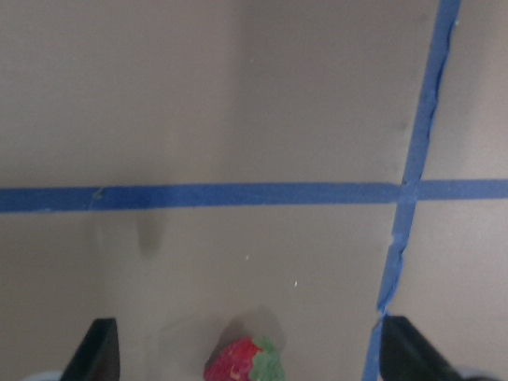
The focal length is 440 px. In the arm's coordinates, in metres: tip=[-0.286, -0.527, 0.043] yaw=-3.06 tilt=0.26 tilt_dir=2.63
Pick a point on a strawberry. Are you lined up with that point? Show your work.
Strawberry: at (245, 373)
Going straight down, the gripper lands at: (224, 278)
Offset right in the image ≈ 0.003 m
Offset up in the image ≈ -0.033 m
Image right, in the arm's axes = (cos(yaw), sin(yaw)) = (cos(-3.06), sin(-3.06)) = (-0.997, -0.082)
Image up, in the arm's axes = (-sin(yaw), cos(yaw)) = (0.082, -0.997)
Move = offset right × image right + offset up × image up = 0.003 × (-0.997, -0.082) + (-0.033) × (0.082, -0.997) = (-0.006, 0.033) m
New position = tip + move = (-0.286, -0.527) + (-0.006, 0.033) = (-0.292, -0.494) m
Distance to move = √((-0.006)² + 0.033²) = 0.034 m
Lined up (within 0.02 m)? 0.034 ≥ 0.02, so no
